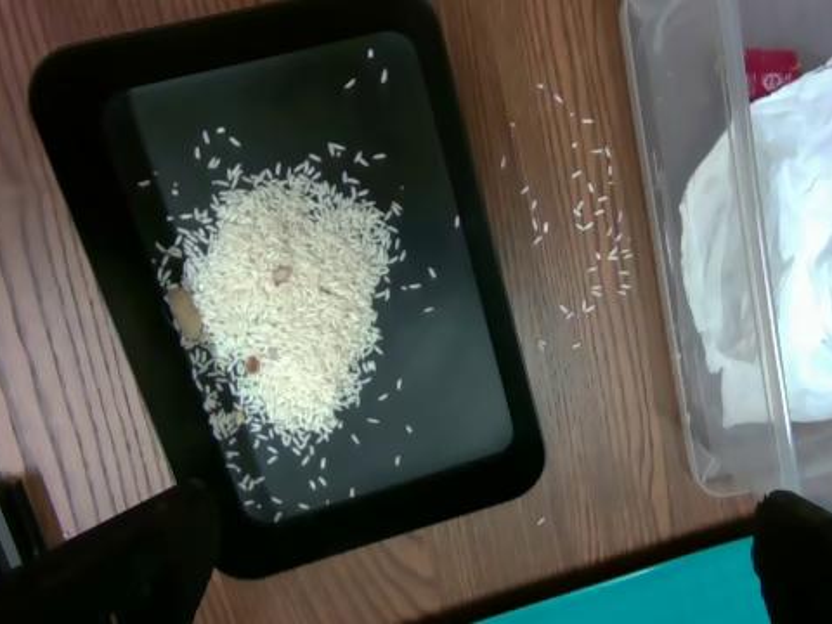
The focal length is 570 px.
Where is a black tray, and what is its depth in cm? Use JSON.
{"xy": [496, 312], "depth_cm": 33.3}
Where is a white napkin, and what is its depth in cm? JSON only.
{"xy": [817, 260], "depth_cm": 31.5}
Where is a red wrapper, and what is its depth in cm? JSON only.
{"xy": [772, 70], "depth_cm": 29.1}
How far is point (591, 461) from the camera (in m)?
0.358
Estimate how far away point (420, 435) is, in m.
0.337
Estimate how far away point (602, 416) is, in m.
0.355
